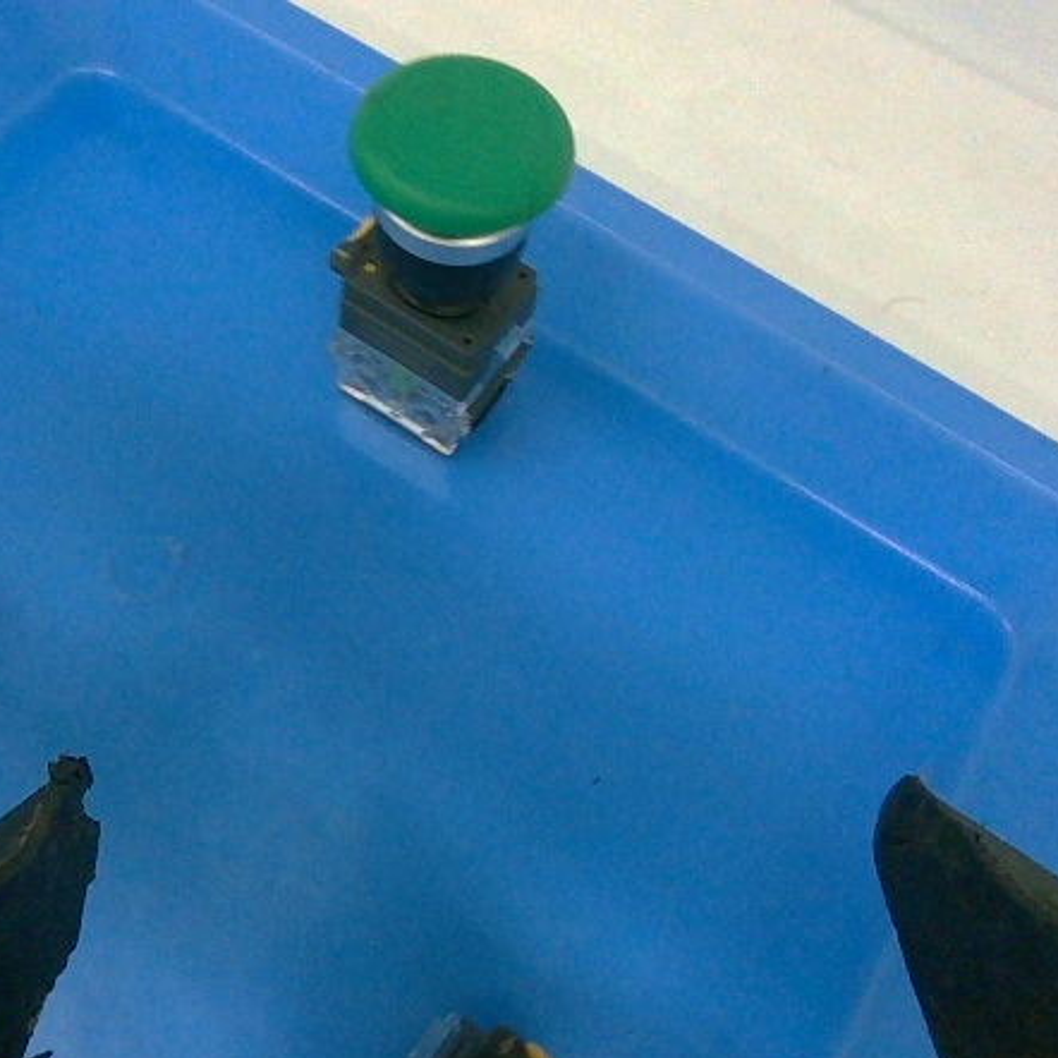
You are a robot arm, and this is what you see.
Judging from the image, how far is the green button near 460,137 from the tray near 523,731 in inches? 4.5
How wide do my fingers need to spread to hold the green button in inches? 1.5
